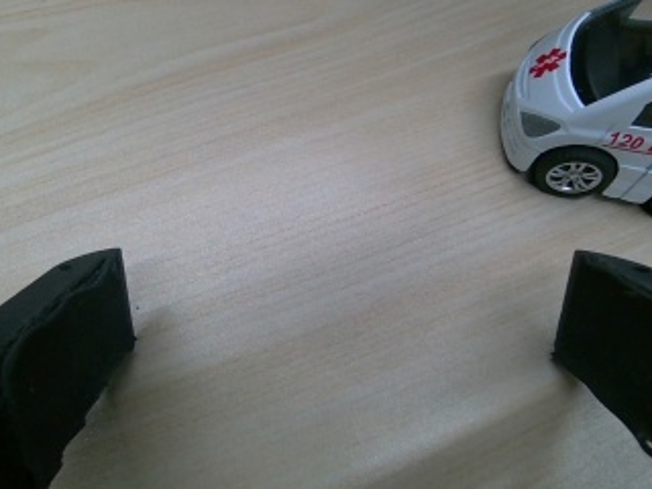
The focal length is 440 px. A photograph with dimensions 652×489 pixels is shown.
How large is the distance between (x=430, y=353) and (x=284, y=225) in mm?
46

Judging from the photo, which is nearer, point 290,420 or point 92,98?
point 290,420

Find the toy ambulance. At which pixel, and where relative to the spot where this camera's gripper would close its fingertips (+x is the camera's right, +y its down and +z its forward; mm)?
(632, 113), offset (58, -34, -22)

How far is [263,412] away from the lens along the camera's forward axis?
0.297ft

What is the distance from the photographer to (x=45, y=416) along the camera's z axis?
0.197 feet

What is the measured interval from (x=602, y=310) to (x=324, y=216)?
0.061 metres

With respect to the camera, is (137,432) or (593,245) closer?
(137,432)

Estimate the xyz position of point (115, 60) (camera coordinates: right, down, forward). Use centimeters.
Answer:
(-6.6, -5.8, 13.4)

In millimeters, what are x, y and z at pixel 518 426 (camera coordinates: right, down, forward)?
(39, 37, 91)

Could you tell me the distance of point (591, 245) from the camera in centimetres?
11.0

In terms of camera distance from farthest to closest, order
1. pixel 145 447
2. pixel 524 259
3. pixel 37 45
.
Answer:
pixel 37 45
pixel 524 259
pixel 145 447

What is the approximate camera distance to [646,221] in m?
0.113

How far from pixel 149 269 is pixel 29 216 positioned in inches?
1.45

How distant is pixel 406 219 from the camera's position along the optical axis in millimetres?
112

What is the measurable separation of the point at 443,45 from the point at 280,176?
71 millimetres

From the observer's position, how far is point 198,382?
0.304 feet

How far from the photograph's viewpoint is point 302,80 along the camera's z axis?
0.132 m

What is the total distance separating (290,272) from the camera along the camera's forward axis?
4.12 inches
